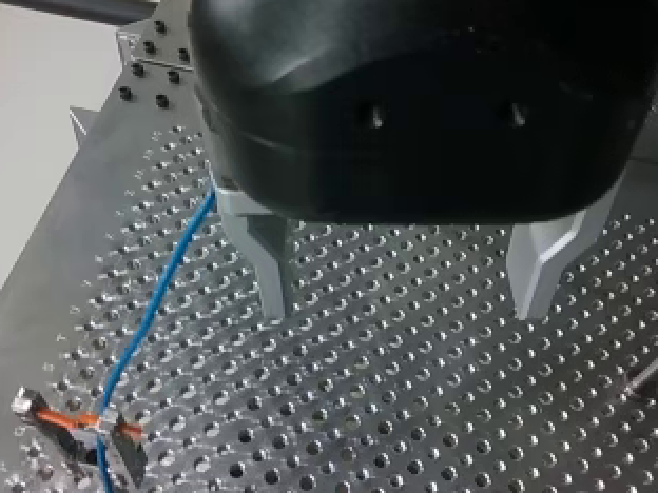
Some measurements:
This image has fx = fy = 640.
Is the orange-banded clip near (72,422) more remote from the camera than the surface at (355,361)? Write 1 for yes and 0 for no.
0
